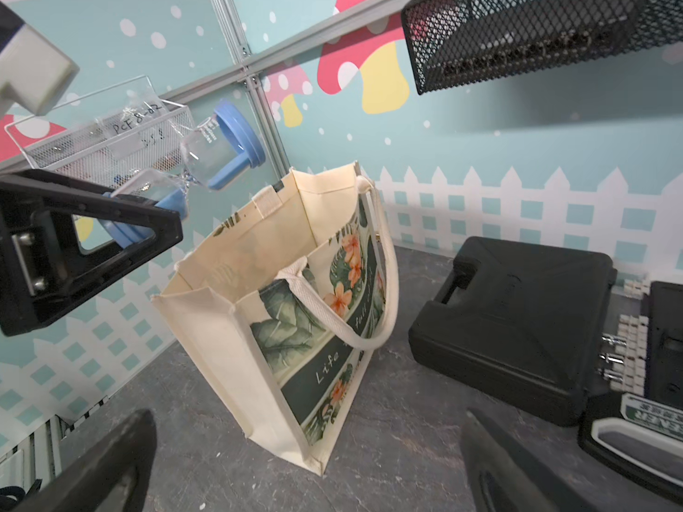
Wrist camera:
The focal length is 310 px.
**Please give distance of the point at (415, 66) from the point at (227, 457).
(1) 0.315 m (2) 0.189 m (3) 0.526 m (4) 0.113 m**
3

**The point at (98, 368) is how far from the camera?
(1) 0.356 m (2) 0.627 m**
2

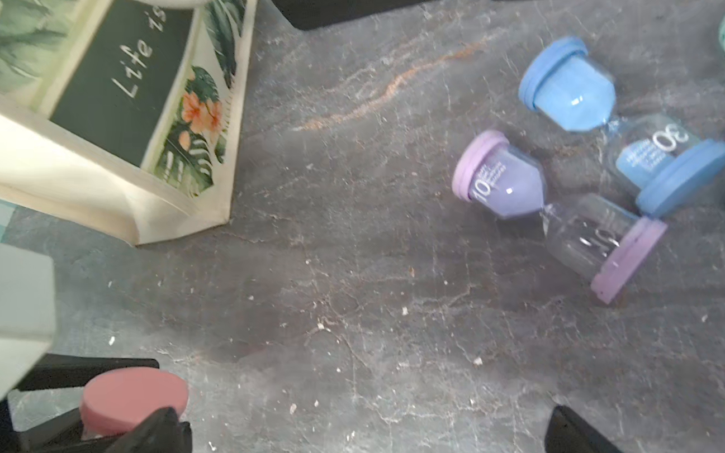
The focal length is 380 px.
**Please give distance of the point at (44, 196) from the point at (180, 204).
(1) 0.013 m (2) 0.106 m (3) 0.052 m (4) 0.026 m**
2

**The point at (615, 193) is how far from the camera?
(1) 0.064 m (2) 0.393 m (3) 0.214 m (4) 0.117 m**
3

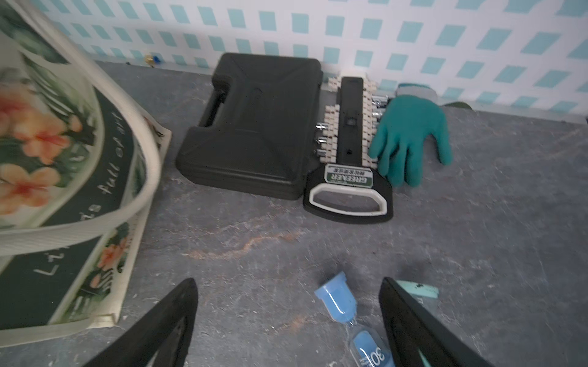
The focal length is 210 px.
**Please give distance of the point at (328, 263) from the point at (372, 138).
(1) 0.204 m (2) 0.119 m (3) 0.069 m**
1

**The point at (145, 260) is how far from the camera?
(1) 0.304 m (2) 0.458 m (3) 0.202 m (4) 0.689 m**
1

